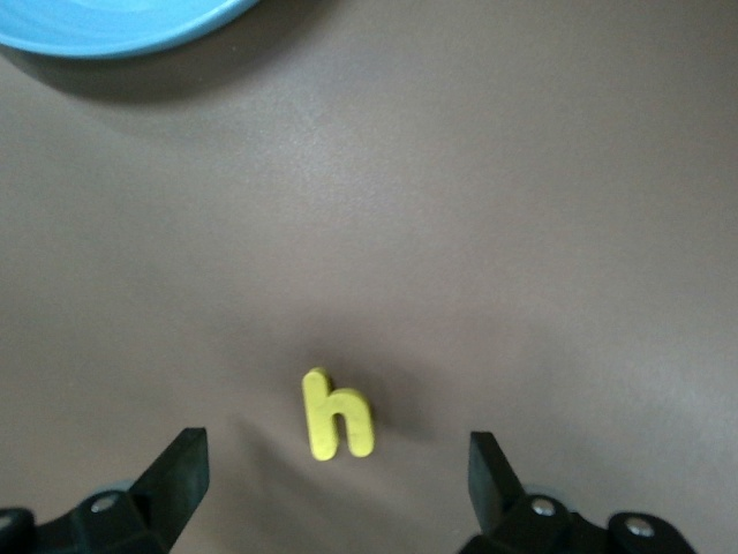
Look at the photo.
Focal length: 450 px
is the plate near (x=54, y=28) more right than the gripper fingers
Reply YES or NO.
NO
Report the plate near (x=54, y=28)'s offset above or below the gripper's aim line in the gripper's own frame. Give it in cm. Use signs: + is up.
15.5
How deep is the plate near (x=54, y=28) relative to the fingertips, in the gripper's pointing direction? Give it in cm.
2.7
